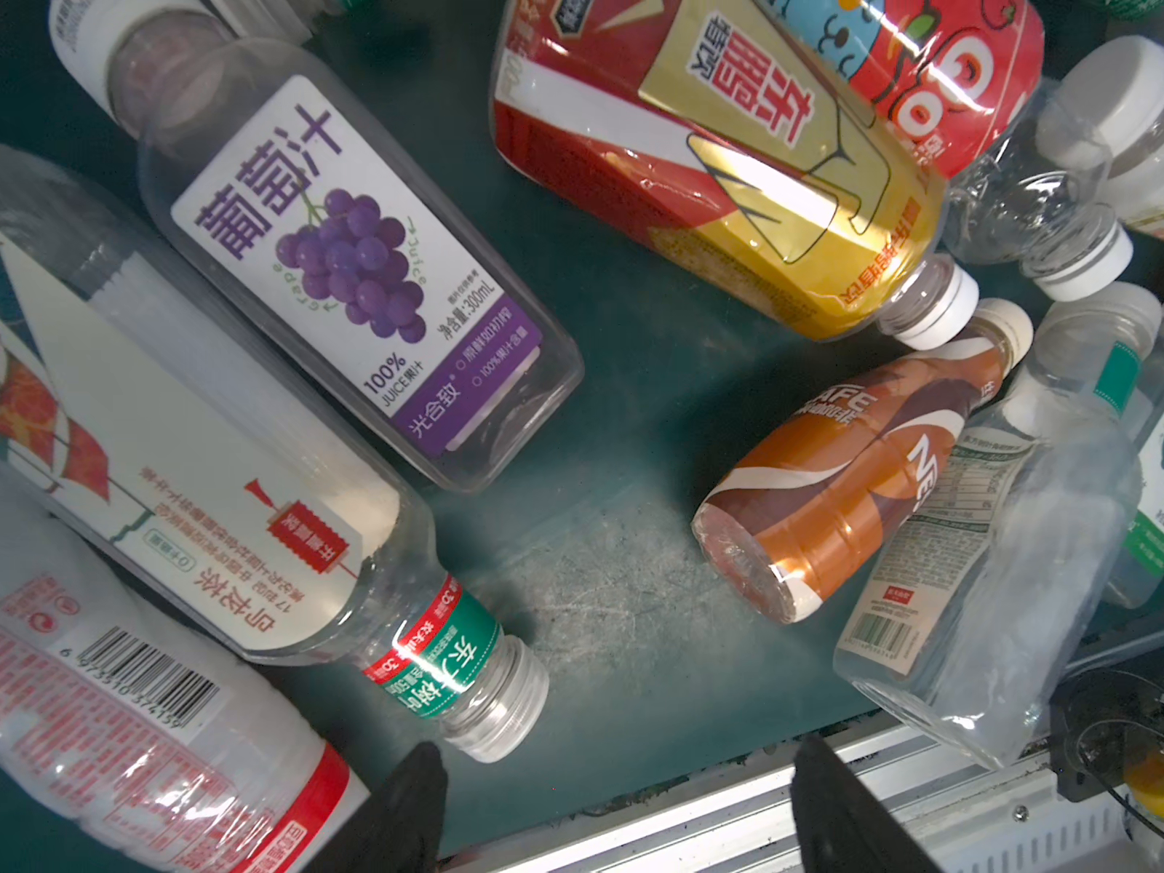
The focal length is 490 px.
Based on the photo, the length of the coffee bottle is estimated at 6.8 inches.
